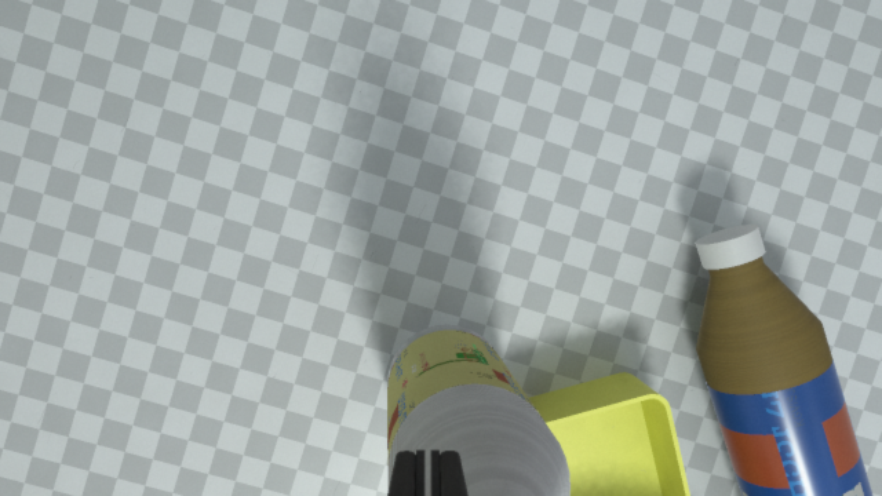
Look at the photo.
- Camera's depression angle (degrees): 84
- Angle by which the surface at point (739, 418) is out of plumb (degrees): 27
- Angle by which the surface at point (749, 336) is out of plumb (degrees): 50
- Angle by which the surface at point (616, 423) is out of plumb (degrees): 90
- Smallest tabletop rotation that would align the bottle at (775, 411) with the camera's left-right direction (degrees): 71
